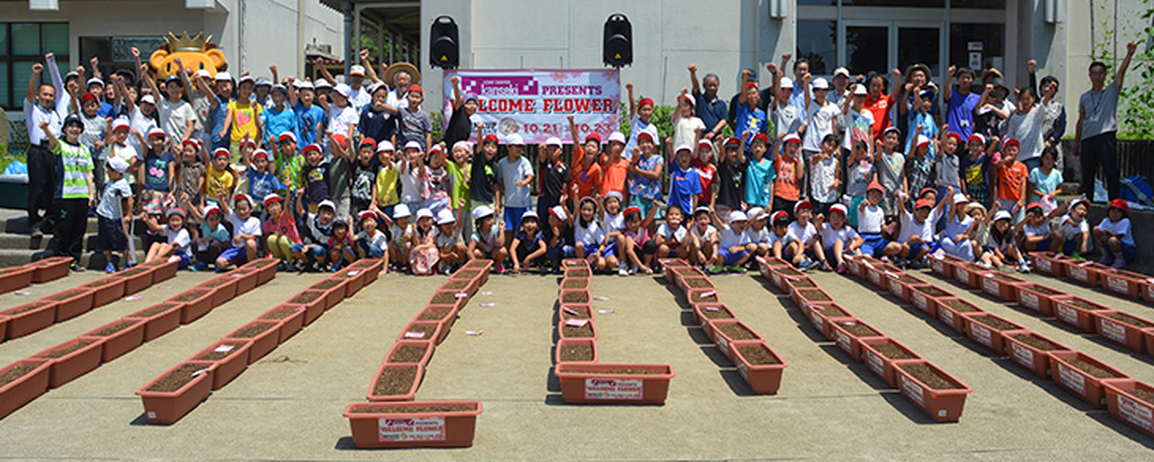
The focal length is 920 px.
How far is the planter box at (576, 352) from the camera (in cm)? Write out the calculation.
Opposite edges: (554, 351), (598, 349)
Physical size ≈ 33.1 cm
Apparent size = √((598 − 554)² + (351 − 349)²) = 44 px
Distance = focal length × physical size / apparent size = 920 × 33.1 / 44 = 692.1 cm
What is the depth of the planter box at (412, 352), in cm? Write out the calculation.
Opposite edges: (389, 351), (432, 353)
Physical size ≈ 33.2 cm
Apparent size = √((432 − 389)² + (353 − 351)²) = 43 px
Distance = focal length × physical size / apparent size = 920 × 33.2 / 43 = 710.3 cm
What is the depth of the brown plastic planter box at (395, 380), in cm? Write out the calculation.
Opposite edges: (371, 382), (421, 382)
Physical size ≈ 32.5 cm
Apparent size = 421 − 371 = 50 px
Distance = focal length × physical size / apparent size = 920 × 32.5 / 50 = 598.0 cm
